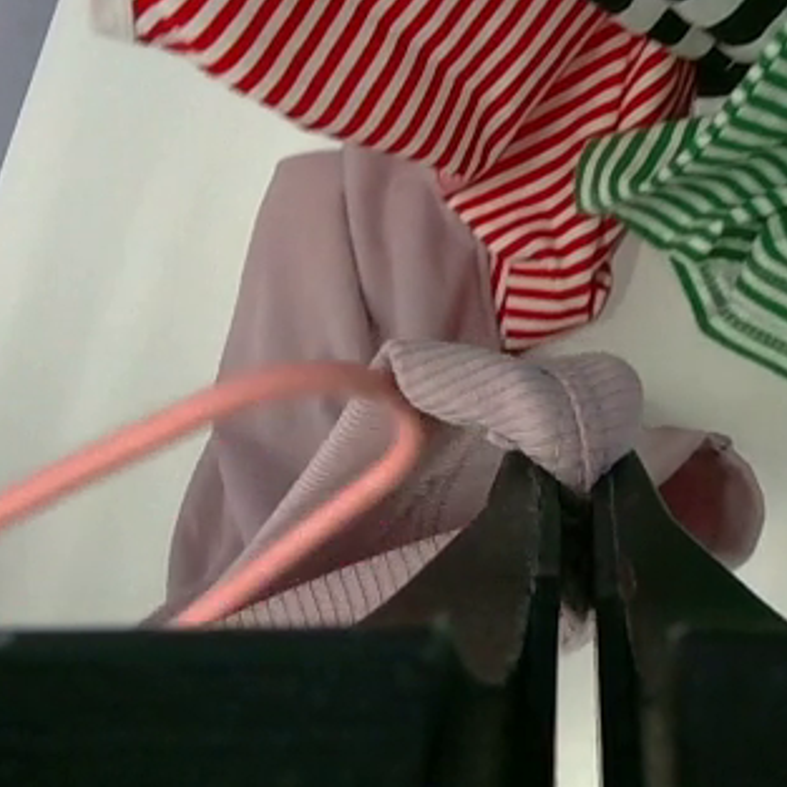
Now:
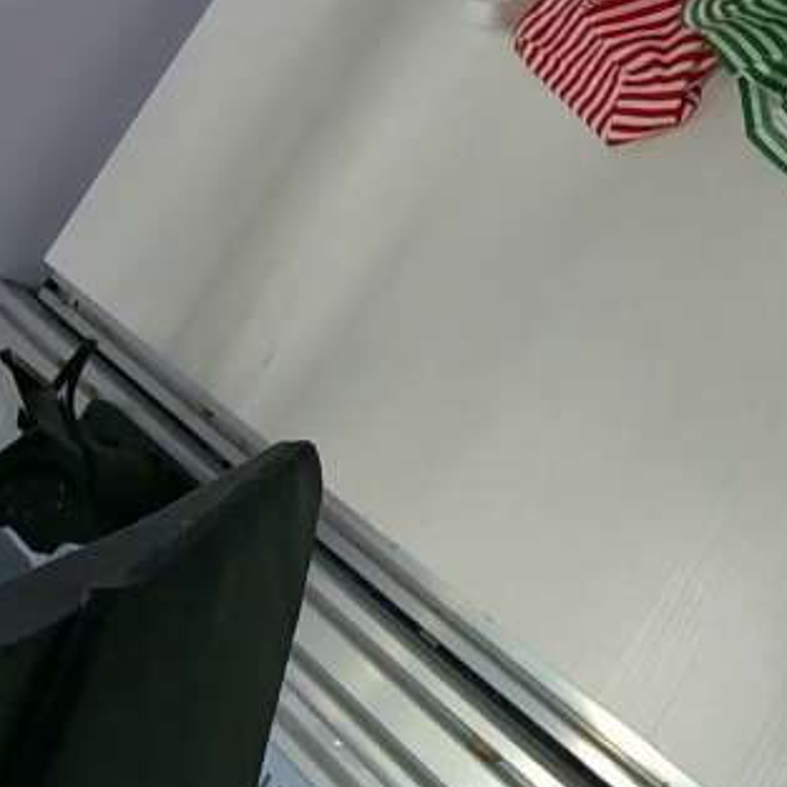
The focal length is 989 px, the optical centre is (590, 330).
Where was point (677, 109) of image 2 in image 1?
[586, 305]
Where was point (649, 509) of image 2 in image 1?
out of view
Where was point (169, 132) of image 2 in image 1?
out of view
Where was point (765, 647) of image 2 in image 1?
out of view
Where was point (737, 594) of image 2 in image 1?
out of view
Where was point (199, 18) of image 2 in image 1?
out of view
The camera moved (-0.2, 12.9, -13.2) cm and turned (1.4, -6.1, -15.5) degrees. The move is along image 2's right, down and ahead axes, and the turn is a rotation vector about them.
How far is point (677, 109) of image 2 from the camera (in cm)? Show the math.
Match in image 1: (586, 305)
Lens distortion: small
With the camera's turn undone = (586, 305) rotated by (-1.4, 6.1, 15.5) degrees = (694, 343)
Shift in y = 343 - 109 = 234 px
Pixels from centre = 343 - 330 = 13 px
Depth = (focal length * move down - pixels from centre * move ahead) / shift = (989 * 12.9 - 13 * (-13.2)) / 234 = (12758.1 - (-171.6)) / 234 = 12929.7 / 234 = 55.3 cm
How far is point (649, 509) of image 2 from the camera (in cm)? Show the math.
Match in image 1: out of view, so can't triangulate
Depth by eye: about 49.5 cm
